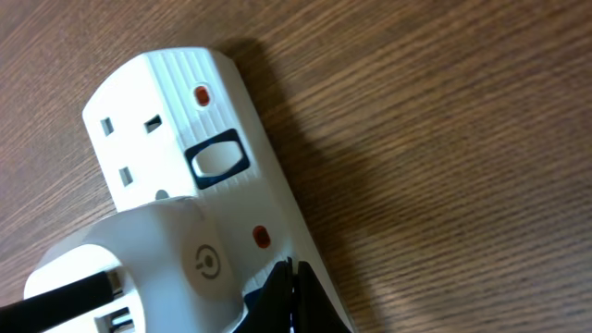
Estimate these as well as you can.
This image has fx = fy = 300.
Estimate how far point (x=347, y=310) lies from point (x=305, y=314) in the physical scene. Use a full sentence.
The real-world distance between point (x=305, y=314) and point (x=347, y=310) is approximately 5.8 centimeters.
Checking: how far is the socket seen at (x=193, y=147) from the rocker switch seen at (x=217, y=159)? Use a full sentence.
A straight line from the socket seen at (x=193, y=147) to the rocker switch seen at (x=217, y=159) would be 1.0 centimeters long.
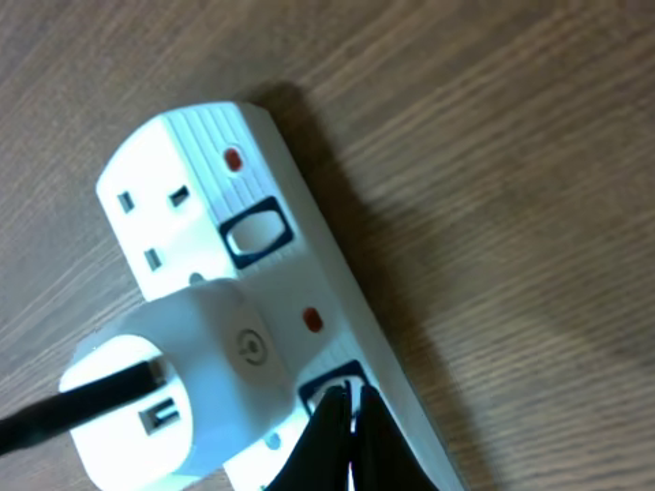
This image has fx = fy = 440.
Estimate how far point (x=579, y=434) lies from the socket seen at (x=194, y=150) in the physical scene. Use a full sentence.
The real-world distance between the socket seen at (x=194, y=150) and point (x=579, y=434) is approximately 13.9 centimeters.
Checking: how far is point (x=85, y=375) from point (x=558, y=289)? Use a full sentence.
A straight line from point (x=85, y=375) to point (x=558, y=289) would be 12.6 centimeters long.
